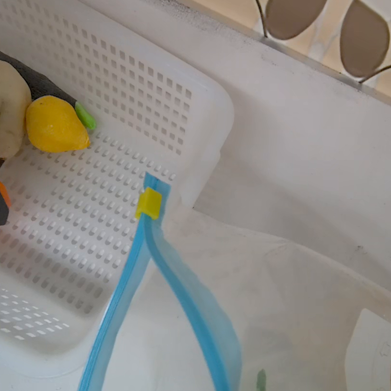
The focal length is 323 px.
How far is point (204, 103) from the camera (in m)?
0.307
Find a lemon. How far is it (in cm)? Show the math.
Position in the image: (55, 125)
Endpoints: (25, 127), (79, 120)
Apparent size = √((79 − 25)² + (127 − 120)²) = 54 px
Real size ≈ 5.2 cm
Distance = focal length × real size ÷ apparent size = 323 × 5.2 ÷ 54 = 31.1 cm
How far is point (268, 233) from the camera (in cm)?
37.2
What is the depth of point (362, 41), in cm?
44.9
